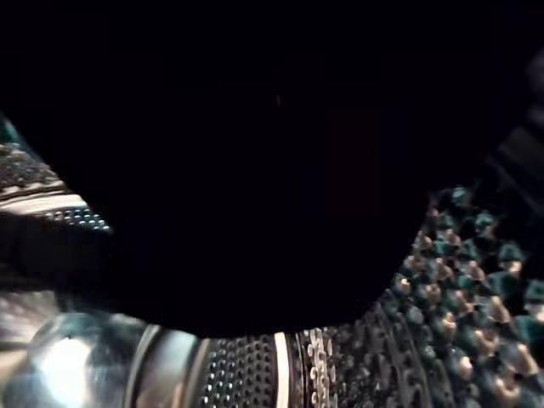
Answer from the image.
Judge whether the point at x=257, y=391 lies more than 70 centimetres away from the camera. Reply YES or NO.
NO
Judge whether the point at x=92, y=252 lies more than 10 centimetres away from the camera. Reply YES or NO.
NO
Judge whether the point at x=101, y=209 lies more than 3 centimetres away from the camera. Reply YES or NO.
YES
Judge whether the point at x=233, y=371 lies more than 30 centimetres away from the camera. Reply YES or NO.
YES
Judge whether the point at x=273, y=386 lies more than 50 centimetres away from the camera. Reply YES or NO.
NO
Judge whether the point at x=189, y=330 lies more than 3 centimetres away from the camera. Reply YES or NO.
YES
